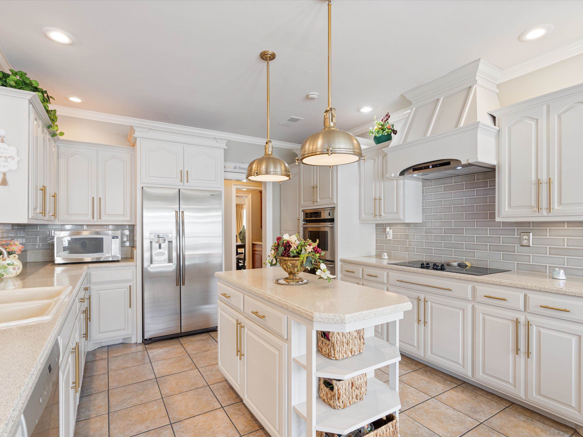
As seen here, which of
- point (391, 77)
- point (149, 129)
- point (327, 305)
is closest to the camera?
point (327, 305)

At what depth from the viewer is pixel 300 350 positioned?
66.6 inches

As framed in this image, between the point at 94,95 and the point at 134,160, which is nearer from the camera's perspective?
the point at 94,95

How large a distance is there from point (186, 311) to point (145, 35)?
2919 millimetres

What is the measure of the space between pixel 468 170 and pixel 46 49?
3.63 m

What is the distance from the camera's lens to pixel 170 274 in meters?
3.74

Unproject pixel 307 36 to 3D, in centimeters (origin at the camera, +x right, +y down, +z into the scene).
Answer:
(12, -131, 225)

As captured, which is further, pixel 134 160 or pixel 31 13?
pixel 134 160

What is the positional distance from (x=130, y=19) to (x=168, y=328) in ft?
10.3

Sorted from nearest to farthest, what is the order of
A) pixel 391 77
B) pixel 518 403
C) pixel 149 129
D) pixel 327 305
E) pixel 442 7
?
pixel 327 305 < pixel 442 7 < pixel 518 403 < pixel 391 77 < pixel 149 129

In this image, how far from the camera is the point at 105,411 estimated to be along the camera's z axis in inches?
90.1

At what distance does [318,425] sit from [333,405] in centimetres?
15

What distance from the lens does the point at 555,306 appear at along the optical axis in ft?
6.73

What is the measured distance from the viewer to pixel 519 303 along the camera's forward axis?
223cm

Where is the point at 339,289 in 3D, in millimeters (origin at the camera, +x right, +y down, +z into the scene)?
(305, 457, 2014)

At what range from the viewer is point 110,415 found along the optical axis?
2246mm

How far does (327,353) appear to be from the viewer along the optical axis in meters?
1.71

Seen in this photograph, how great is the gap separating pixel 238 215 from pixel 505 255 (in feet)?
19.2

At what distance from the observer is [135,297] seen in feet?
11.8

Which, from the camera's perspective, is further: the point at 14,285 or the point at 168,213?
the point at 168,213

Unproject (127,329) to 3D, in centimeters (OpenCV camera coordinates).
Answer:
(-186, 126, 356)

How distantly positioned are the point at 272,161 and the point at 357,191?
6.54ft

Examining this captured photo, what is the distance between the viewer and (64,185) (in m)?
3.47
